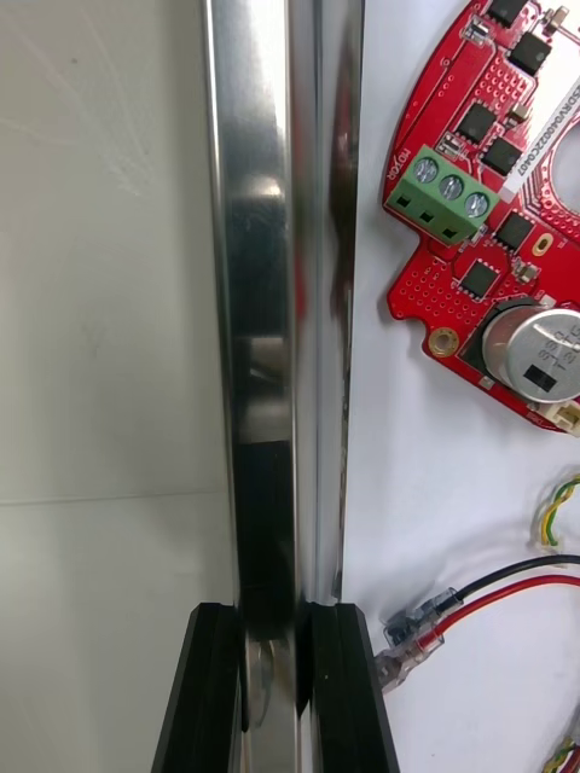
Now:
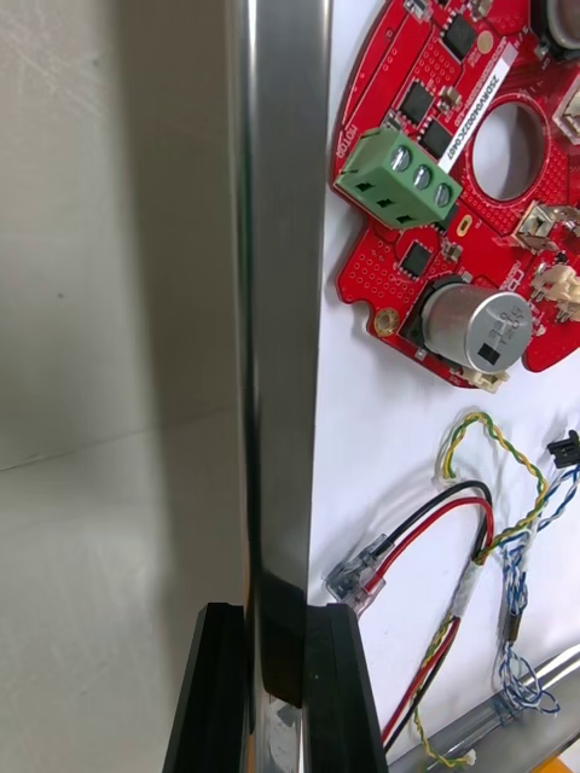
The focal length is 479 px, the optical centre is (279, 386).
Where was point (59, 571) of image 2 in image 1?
out of view
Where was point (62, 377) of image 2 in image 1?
out of view
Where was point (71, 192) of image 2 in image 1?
out of view
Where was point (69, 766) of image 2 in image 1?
out of view
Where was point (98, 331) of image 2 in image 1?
out of view
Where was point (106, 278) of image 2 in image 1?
out of view
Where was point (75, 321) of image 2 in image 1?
out of view
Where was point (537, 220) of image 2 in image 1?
out of view
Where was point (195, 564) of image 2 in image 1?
out of view
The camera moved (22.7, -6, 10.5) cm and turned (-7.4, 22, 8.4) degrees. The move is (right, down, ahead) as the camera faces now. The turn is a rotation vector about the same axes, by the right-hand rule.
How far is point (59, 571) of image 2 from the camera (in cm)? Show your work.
Same point in image 1: out of view, so can't triangulate
Depth ≈ 10.5 cm
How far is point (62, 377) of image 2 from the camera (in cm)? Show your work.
Same point in image 1: out of view, so can't triangulate
Depth ≈ 9.0 cm
